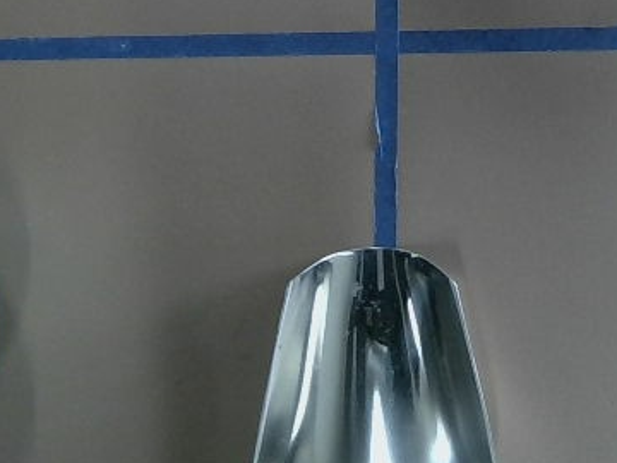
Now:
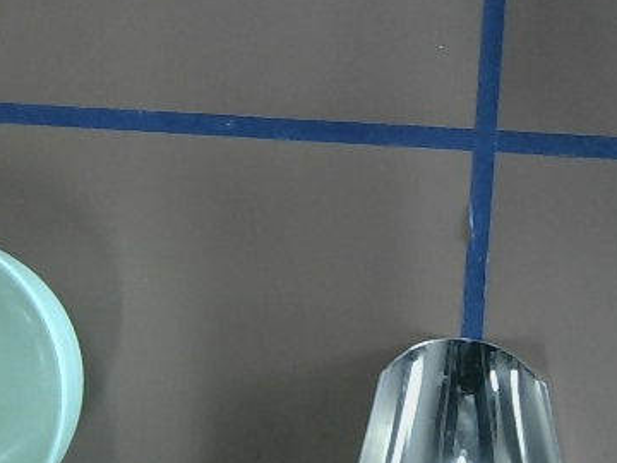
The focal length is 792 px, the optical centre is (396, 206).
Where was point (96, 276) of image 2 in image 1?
[1, 212]
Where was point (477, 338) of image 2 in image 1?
[390, 246]
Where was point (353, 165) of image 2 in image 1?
[254, 78]
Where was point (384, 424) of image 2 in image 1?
[295, 339]
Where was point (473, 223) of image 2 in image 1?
[380, 129]
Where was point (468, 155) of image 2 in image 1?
[371, 58]
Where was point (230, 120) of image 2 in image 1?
[125, 41]
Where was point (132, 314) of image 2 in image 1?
[40, 248]
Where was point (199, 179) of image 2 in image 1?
[98, 104]
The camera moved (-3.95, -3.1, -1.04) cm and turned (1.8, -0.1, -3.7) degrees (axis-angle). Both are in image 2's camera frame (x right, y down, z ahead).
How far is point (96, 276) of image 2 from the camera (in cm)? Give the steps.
Match in image 1: (1, 212)
Lens distortion: small
Without the rotation = (1, 212) rotated by (-1.8, 0.1, 3.7) degrees = (2, 211)
Disparity in x = 2 - 96 = -94 px
Pixels from centre = 2 - 396 = -394 px
Depth = (focal length × move right - pixels from centre × move ahead) / disparity = (792 × (-3.95) - (-394) × (-1.04)) / (-94) = (-3128.4 - 409.76) / (-94) = -3538.16 / (-94) = 37.6 cm
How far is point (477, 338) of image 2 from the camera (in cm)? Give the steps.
Match in image 1: (390, 246)
Lens distortion: small
Without the rotation = (390, 246) rotated by (-1.8, 0.1, 3.7) degrees = (388, 271)
Disparity in x = 388 - 477 = -89 px
Pixels from centre = 388 - 396 = -8 px
Depth = (focal length × move right - pixels from centre × move ahead) / disparity = (792 × (-3.95) - (-8) × (-1.04)) / (-89) = (-3128.4 - 8.32) / (-89) = -3136.72 / (-89) = 35.2 cm
